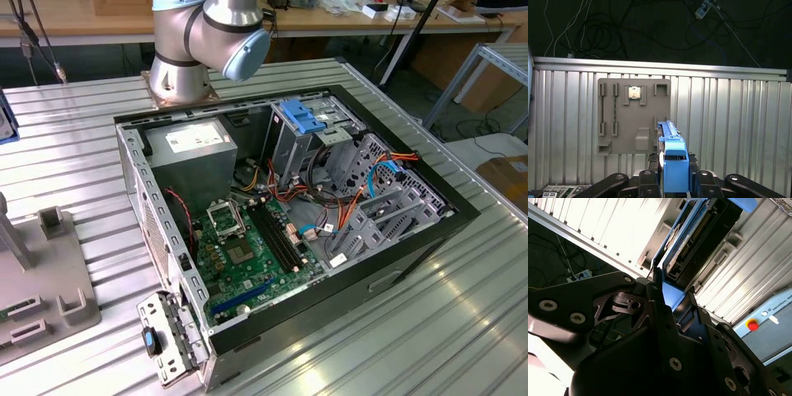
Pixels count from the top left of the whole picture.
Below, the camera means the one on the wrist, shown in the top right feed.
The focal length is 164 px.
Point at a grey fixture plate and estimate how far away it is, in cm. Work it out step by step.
Position in the image: (633, 119)
Opposite edges: (632, 154), (633, 78)
Size in the image = √((633 − 632)² + (154 − 78)²) = 76 px
Actual size ≈ 21.8 cm
Distance from the camera = focal length × actual size / size in the image = 164 × 21.8 / 76 = 47.0 cm
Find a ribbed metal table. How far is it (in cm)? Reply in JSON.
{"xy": [726, 124], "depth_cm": 49.6}
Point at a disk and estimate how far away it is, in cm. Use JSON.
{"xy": [670, 136], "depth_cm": 16.5}
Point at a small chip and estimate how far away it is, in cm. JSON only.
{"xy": [634, 92], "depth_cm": 45.7}
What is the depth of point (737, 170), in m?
0.501
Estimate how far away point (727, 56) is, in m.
1.336
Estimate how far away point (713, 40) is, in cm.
132.3
